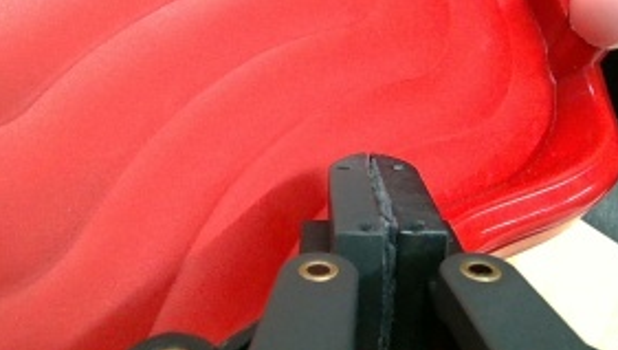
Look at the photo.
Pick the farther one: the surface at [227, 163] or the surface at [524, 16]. The surface at [524, 16].
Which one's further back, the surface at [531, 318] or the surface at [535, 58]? The surface at [535, 58].
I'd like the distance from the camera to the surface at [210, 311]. 9.5 centimetres.
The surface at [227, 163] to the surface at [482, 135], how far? 8.3 centimetres.
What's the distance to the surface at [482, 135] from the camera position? 15.3 centimetres.
